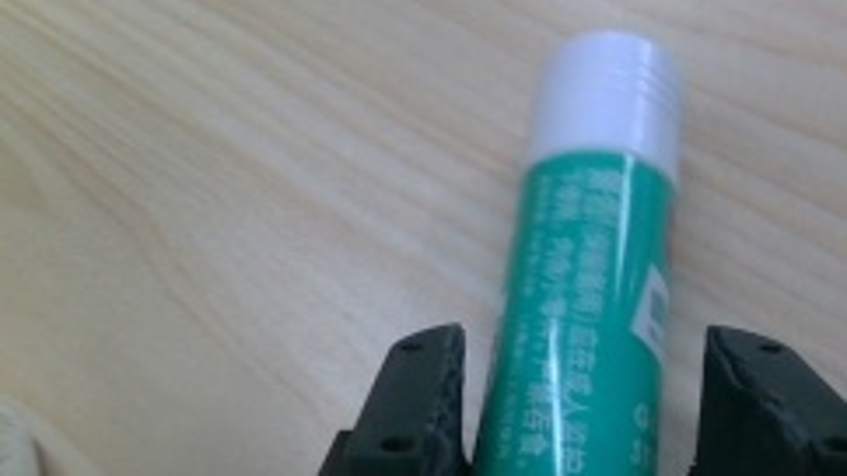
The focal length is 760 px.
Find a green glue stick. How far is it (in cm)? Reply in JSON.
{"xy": [572, 358], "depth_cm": 9.1}
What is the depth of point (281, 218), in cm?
14.9
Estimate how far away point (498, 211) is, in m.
0.145
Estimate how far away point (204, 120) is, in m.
0.162
